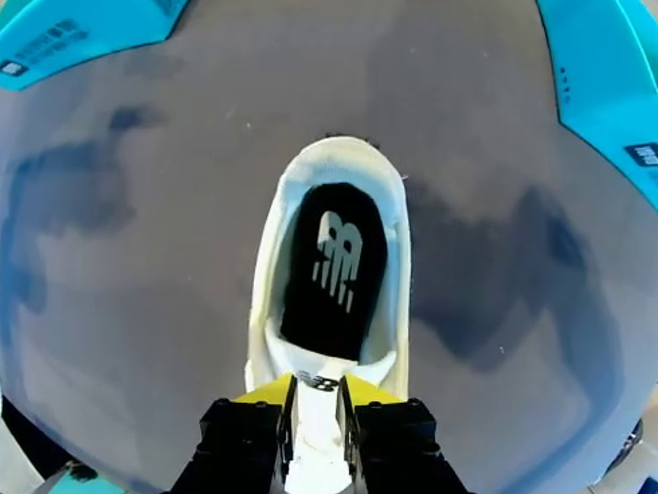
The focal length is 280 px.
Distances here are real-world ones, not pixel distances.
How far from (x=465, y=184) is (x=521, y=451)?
1.189ft

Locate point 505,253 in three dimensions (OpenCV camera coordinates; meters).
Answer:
(0.157, 0.002, 0.217)

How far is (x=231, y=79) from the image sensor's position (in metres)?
0.201

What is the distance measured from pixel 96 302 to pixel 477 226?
14.71 inches

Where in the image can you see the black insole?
(336, 275)

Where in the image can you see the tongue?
(310, 375)

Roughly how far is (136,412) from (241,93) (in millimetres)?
353

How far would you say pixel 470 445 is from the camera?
0.236m

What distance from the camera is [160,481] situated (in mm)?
242

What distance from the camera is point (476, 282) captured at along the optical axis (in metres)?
0.218

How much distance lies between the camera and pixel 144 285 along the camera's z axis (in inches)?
8.49

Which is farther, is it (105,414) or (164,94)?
(105,414)

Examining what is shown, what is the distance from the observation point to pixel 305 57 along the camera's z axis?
0.656ft

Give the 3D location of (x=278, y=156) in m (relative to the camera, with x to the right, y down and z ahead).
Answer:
(-0.038, -0.070, 0.208)

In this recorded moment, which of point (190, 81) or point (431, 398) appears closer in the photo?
point (190, 81)

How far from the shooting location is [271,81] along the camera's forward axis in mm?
202

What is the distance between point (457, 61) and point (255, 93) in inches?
7.18

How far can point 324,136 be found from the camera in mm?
207
